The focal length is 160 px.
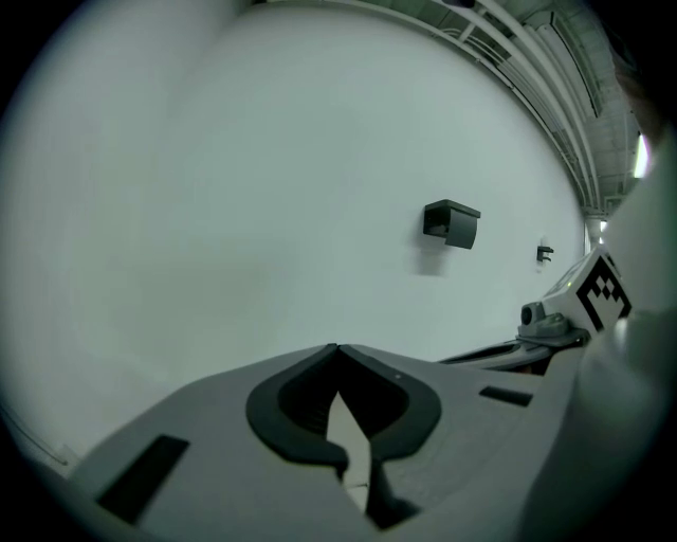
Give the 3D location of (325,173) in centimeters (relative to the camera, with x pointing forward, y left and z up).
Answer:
(43.5, 4.0, 28.6)

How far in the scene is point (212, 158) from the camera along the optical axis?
373mm

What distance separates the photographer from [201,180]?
14.91 inches

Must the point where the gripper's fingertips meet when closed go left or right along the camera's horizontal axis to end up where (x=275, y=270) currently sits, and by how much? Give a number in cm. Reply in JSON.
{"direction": "left", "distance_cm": 19.5}

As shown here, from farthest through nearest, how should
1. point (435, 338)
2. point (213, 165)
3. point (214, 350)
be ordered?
1. point (435, 338)
2. point (214, 350)
3. point (213, 165)

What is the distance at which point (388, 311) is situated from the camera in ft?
1.723

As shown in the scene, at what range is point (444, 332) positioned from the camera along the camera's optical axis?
580 mm

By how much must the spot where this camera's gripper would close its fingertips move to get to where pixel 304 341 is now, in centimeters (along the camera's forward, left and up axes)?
(38.8, 12.3, -18.9)

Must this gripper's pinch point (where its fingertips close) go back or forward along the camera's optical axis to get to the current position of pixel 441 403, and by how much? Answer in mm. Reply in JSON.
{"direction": "back", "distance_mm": 69}

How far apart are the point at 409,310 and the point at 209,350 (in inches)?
29.58

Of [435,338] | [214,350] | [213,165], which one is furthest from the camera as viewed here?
[435,338]

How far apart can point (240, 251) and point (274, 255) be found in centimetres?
10.7

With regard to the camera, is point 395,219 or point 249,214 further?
point 395,219

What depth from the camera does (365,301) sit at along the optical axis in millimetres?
508

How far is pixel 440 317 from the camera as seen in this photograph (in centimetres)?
56.4

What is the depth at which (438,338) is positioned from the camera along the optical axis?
0.578 m

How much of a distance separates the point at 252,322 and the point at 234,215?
0.339 m

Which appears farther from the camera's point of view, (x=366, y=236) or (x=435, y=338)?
(x=435, y=338)

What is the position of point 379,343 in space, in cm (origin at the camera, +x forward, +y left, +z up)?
(53.8, -14.8, -27.3)

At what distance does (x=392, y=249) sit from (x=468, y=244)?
0.841 ft

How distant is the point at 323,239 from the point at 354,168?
9.60 inches

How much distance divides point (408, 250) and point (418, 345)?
0.386 metres

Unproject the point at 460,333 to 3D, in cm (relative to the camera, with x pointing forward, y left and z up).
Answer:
(59.9, -56.2, -30.2)

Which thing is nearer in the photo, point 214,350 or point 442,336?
point 214,350

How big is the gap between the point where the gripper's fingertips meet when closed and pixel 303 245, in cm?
38.4

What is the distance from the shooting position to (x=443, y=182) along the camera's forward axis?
19.34 inches

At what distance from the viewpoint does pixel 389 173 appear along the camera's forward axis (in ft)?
1.511
